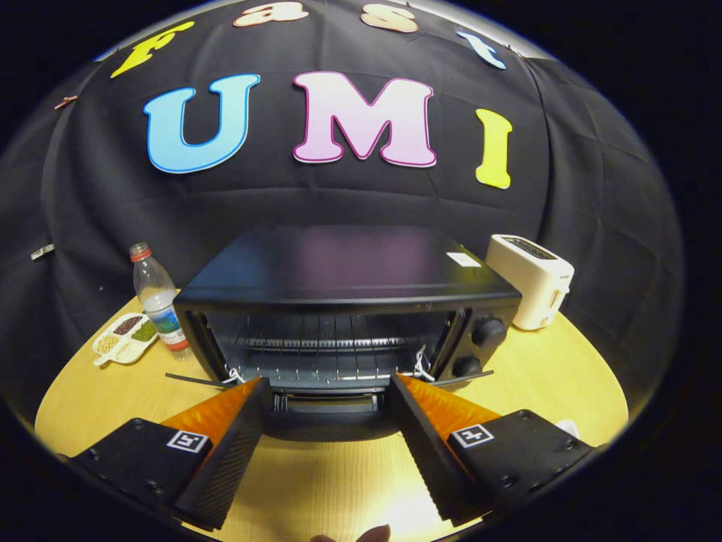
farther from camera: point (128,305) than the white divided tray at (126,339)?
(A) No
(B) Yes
B
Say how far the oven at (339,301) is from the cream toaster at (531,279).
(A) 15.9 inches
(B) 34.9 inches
A
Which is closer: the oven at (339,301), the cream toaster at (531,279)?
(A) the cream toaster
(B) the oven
B
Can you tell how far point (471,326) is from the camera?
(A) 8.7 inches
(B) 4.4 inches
A
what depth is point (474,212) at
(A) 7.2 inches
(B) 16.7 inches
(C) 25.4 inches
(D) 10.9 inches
C
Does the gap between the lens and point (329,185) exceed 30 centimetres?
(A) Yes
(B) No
A
